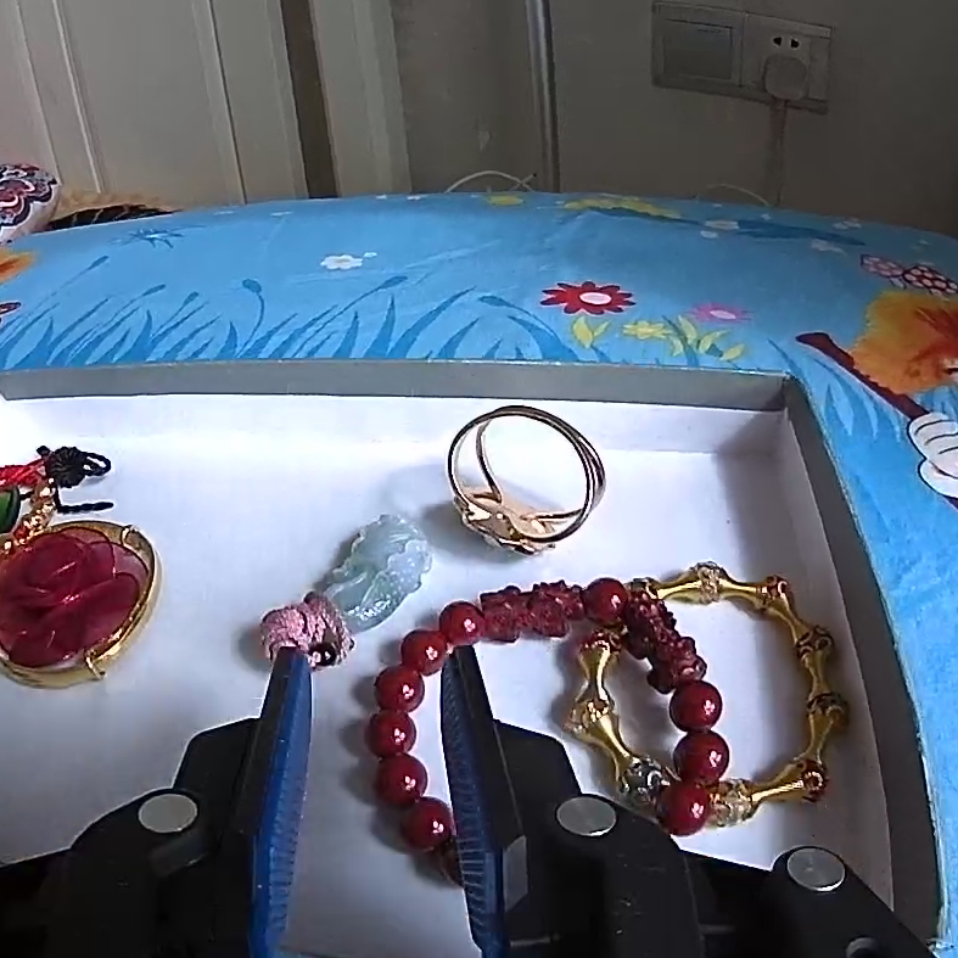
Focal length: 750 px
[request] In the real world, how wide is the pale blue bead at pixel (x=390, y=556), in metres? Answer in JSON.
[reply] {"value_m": 0.02}
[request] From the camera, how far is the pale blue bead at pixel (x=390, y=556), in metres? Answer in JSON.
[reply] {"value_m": 0.19}
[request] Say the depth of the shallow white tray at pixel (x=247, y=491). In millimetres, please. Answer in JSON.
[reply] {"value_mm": 236}
